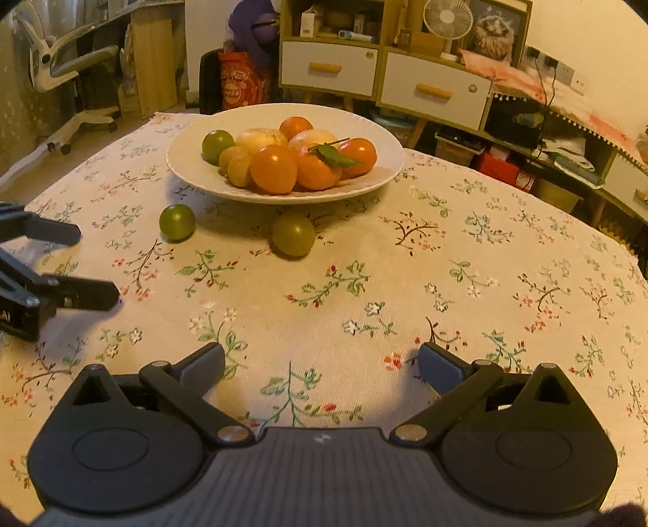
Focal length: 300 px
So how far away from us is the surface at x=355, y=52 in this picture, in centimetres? Looks like 81.9cm.
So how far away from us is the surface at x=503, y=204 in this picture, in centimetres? Looks like 27.4cm.
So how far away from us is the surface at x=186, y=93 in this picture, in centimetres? Looks like 141.9cm.
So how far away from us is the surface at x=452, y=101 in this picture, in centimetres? Looks like 82.0cm.
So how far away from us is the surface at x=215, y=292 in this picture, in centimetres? Looks like 17.8cm.
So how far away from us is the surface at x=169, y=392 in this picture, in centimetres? Looks like 6.8cm.
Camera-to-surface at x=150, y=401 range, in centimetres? The depth is 7.3cm.
